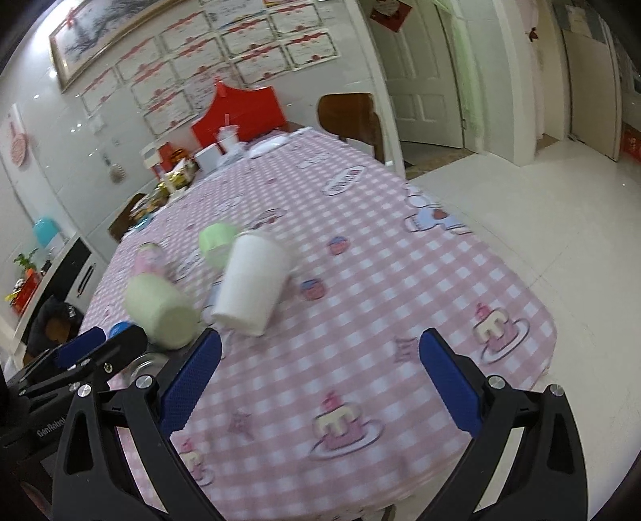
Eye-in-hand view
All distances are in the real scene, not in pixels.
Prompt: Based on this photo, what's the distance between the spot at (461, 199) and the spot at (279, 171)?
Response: 1.32 m

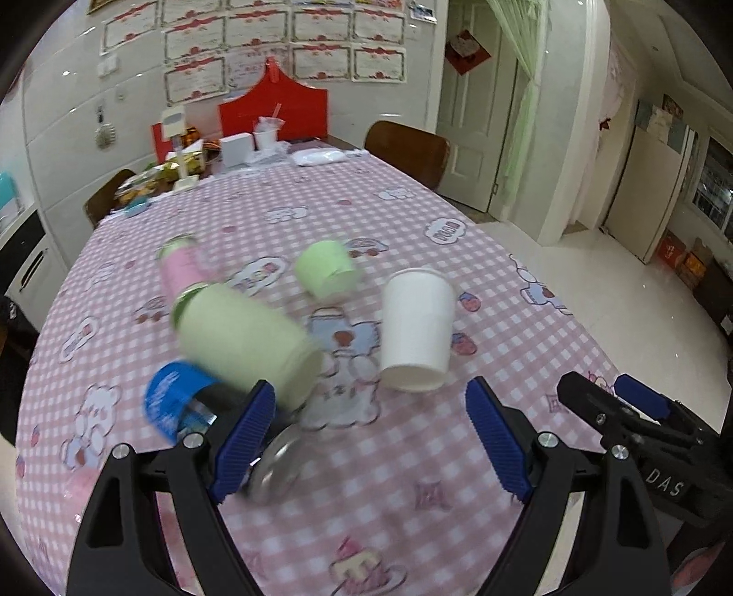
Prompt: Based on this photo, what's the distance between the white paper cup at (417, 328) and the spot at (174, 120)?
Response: 0.76 m

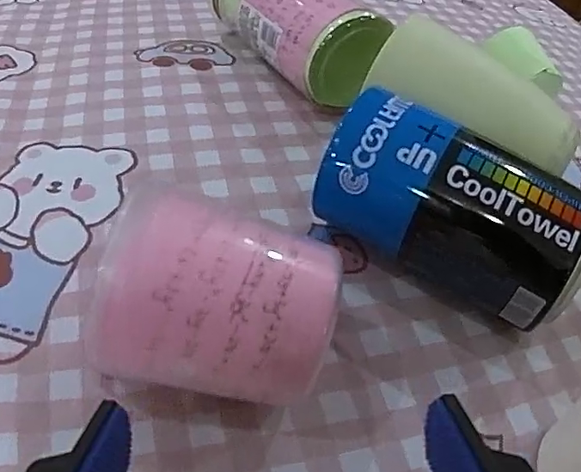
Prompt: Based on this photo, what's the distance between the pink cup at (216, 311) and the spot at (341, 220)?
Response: 0.09 m

